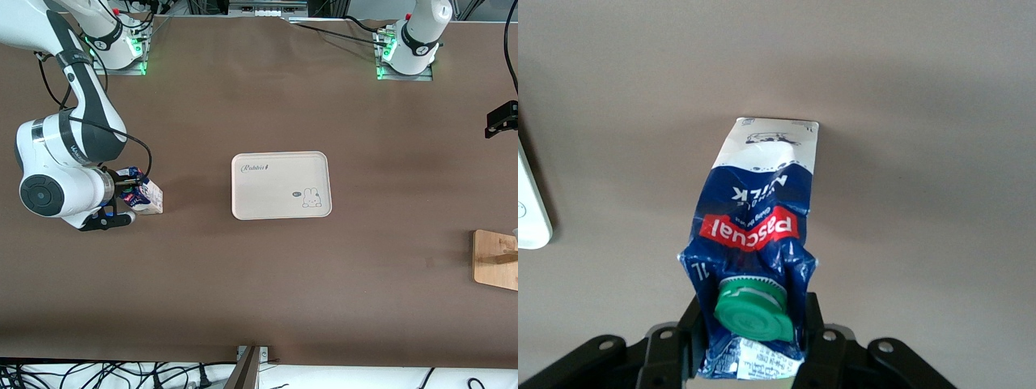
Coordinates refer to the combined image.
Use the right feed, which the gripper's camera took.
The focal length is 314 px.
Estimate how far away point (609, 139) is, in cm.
30.7
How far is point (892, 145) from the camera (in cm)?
29.0
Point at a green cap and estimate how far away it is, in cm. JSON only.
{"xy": [753, 310], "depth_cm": 13.0}
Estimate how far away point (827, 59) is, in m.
0.256
